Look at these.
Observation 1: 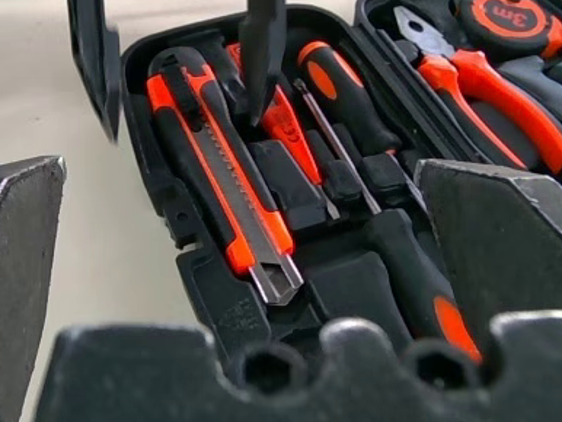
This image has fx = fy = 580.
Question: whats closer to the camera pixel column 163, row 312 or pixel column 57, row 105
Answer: Between pixel column 163, row 312 and pixel column 57, row 105, the one that comes first in depth is pixel column 163, row 312.

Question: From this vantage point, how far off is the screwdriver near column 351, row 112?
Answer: In this image, the depth of the screwdriver near column 351, row 112 is roughly 29.9 cm.

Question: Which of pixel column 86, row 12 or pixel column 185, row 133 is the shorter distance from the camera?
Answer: Comparing pixel column 86, row 12 and pixel column 185, row 133, the smaller distance from the camera belongs to pixel column 86, row 12.

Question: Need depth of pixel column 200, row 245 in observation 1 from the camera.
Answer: From where the picture was taken, pixel column 200, row 245 in observation 1 is about 24.6 cm away.

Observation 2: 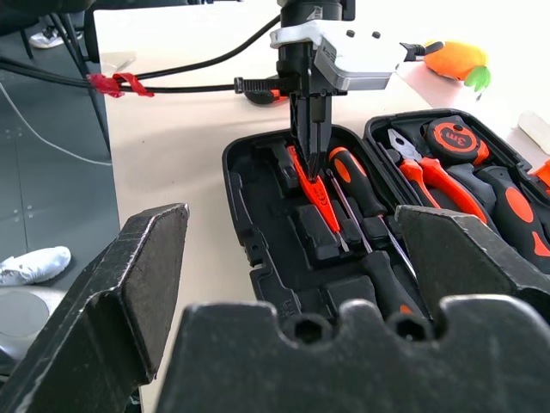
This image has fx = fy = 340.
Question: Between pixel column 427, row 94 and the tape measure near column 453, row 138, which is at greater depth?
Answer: Comparing how far pixel column 427, row 94 and the tape measure near column 453, row 138 are from the camera, the farther is pixel column 427, row 94.

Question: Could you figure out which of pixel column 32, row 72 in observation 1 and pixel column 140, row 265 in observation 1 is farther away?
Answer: As for pixel column 32, row 72 in observation 1 and pixel column 140, row 265 in observation 1, the farther away is pixel column 32, row 72 in observation 1.

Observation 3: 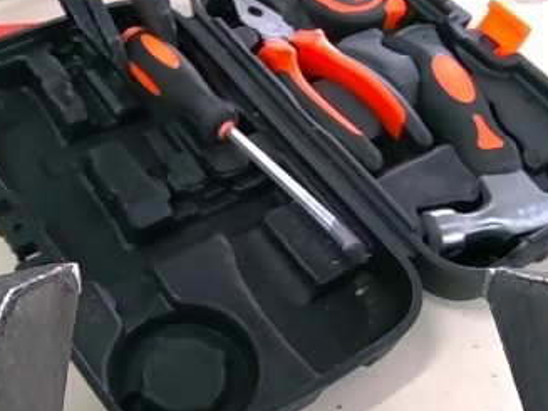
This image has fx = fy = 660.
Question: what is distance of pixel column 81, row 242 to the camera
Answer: The z-distance from the camera to pixel column 81, row 242 is 29.0 cm.

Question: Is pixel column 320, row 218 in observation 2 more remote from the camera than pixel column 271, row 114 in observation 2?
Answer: No

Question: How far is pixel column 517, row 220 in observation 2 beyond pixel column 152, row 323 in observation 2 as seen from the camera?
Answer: Depth-wise, pixel column 517, row 220 in observation 2 exceeds pixel column 152, row 323 in observation 2 by 21.2 cm.

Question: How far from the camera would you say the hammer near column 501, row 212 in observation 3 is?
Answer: From the look of it, the hammer near column 501, row 212 in observation 3 is 30.7 cm from the camera.

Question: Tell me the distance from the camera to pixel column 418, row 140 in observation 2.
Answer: From the lens, pixel column 418, row 140 in observation 2 is about 34.1 cm away.

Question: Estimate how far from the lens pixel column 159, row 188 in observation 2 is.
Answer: Relative to the camera, pixel column 159, row 188 in observation 2 sits at a depth of 29.8 cm.

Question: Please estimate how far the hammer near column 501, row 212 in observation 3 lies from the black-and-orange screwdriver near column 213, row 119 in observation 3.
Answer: The distance separating the hammer near column 501, row 212 in observation 3 and the black-and-orange screwdriver near column 213, row 119 in observation 3 is roughly 13.9 cm.

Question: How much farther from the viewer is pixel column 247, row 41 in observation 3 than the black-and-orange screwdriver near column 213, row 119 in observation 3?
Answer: From the viewpoint, pixel column 247, row 41 in observation 3 is farther than the black-and-orange screwdriver near column 213, row 119 in observation 3 by approximately 5.2 cm.

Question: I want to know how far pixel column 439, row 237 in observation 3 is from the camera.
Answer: Pixel column 439, row 237 in observation 3 lies at roughly 29.5 cm from the camera.

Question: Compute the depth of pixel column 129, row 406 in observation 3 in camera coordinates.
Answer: The distance from the camera to pixel column 129, row 406 in observation 3 is 23.6 cm.

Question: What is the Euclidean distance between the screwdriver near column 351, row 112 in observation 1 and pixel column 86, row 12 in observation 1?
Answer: The direct distance between the screwdriver near column 351, row 112 in observation 1 and pixel column 86, row 12 in observation 1 works out to 14.3 cm.

